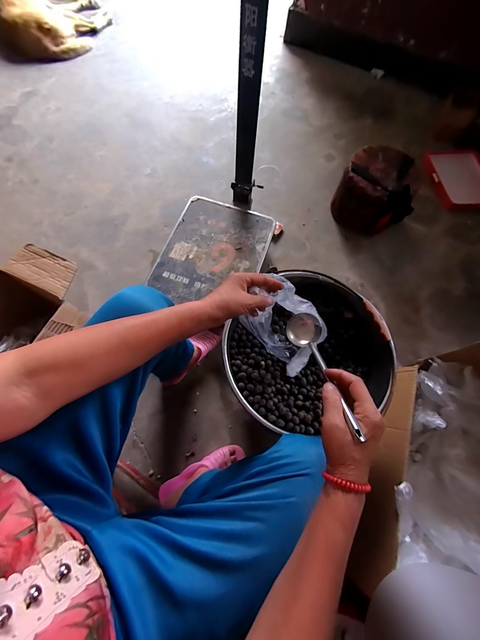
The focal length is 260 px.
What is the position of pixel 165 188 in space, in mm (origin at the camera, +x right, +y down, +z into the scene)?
(-301, -527, 1030)

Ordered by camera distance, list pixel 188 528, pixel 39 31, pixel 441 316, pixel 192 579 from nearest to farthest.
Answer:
1. pixel 192 579
2. pixel 188 528
3. pixel 441 316
4. pixel 39 31

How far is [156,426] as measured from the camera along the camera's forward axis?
724mm

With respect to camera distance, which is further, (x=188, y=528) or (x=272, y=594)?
(x=188, y=528)

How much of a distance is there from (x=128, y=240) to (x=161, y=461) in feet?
2.409

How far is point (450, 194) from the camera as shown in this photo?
1029 mm

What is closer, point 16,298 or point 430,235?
point 16,298

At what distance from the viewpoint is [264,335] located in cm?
48.3

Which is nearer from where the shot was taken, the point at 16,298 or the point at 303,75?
the point at 16,298

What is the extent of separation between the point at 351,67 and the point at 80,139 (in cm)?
140.6

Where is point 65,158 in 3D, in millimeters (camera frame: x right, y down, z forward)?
(-732, -678, 1077)

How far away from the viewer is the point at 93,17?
56.77 inches

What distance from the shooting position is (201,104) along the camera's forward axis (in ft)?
4.070

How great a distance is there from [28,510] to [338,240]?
1044 mm

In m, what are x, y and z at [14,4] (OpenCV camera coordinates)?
(-1.084, -1.514, 1.231)

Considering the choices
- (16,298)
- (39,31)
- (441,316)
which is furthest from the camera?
(39,31)

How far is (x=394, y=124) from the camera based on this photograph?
1.297m

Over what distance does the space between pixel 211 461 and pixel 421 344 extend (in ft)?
2.403

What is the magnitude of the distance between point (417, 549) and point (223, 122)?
1.612 m

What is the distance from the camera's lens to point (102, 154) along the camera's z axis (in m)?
1.093

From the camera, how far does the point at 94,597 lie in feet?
0.660

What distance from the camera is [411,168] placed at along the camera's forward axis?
0.851 metres

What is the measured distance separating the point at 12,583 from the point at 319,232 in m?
1.063
